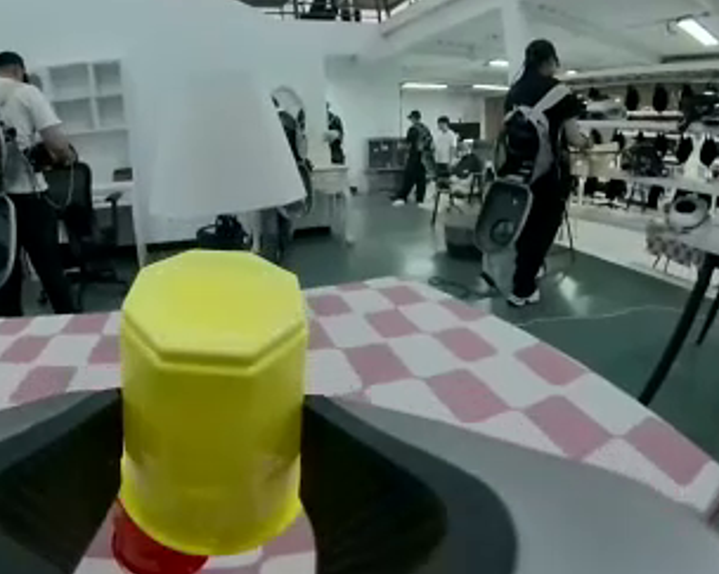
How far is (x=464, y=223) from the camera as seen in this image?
9.557 ft

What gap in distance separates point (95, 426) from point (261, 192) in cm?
33.0

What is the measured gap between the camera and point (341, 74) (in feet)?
16.655

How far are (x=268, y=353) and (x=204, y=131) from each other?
349 millimetres

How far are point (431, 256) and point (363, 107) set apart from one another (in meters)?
3.550

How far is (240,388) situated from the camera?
0.074 m

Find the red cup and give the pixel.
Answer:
[145, 549]

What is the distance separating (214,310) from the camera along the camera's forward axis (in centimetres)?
7.6

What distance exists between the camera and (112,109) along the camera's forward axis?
6.924 ft

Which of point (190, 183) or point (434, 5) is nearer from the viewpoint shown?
point (190, 183)

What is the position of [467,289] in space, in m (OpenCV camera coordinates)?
(0.699, 0.023, 2.477)

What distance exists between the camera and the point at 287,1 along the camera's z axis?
389.1 cm

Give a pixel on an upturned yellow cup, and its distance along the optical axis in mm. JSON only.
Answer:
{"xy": [214, 398], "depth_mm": 73}

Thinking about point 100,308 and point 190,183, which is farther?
point 100,308

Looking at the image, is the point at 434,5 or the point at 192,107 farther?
the point at 434,5

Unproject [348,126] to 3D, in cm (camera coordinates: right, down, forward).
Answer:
(-5.3, -251.3, 544.9)

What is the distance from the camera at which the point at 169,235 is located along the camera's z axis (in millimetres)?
2793

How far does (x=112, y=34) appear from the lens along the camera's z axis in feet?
6.264

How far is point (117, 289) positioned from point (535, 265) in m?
2.689
